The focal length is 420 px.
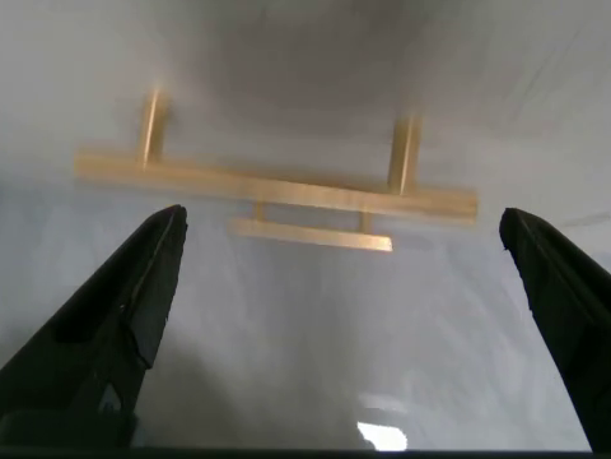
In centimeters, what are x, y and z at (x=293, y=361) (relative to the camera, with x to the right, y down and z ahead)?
(-1.5, 17.0, 54.3)

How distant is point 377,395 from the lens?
1.734 ft

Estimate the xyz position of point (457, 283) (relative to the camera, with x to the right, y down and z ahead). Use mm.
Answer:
(193, 68, 526)

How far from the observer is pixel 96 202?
1.916 feet

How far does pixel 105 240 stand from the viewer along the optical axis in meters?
0.581

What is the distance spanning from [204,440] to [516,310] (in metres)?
0.436

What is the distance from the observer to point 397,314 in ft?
1.742

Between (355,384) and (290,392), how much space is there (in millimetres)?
85

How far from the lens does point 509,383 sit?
0.513 m

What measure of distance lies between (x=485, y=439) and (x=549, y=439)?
77 mm

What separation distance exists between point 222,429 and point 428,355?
28.7 cm

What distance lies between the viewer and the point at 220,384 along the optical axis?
0.554 meters

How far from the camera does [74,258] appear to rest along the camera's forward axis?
586 millimetres

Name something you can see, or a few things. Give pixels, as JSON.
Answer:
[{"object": "shorter gold handle", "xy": [308, 232]}, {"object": "gold metal bar handle", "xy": [274, 191]}]

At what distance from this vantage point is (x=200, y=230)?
1.848 ft
